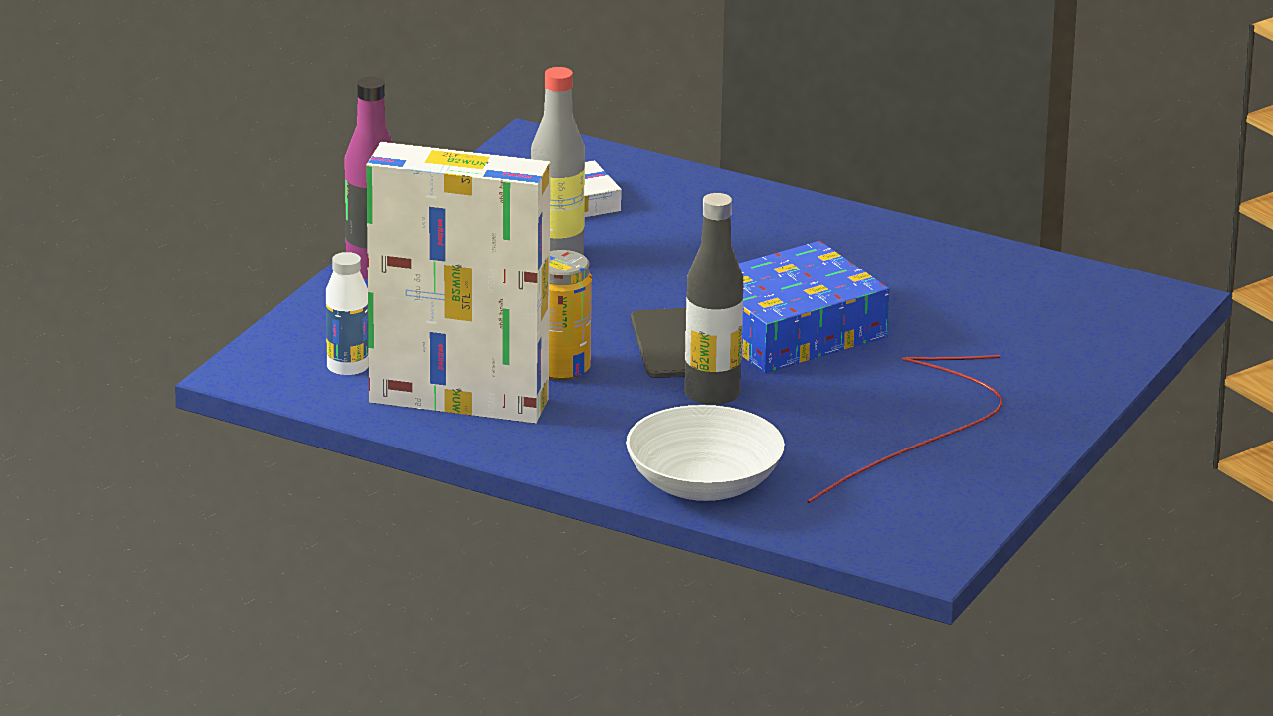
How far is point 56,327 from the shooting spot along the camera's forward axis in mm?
7176

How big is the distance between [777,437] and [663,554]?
4.872ft

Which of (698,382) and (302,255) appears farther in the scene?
(302,255)

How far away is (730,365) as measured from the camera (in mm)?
5305

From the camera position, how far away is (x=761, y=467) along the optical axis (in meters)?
5.17

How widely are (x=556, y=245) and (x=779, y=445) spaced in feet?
1.73

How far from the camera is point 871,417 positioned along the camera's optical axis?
17.396ft

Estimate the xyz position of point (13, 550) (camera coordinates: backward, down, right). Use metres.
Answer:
(-6.623, 0.257, -0.831)

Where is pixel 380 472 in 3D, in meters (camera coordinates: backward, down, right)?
(-6.821, 0.158, -0.352)

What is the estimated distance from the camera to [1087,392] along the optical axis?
17.580 ft

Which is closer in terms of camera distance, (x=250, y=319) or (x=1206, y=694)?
(x=1206, y=694)

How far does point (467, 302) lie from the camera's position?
17.151 feet

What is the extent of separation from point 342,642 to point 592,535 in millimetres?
427

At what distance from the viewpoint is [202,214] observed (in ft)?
24.61

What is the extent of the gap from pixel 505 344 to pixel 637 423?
17.1 cm

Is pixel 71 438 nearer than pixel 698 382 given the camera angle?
No

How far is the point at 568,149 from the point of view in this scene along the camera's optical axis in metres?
5.53
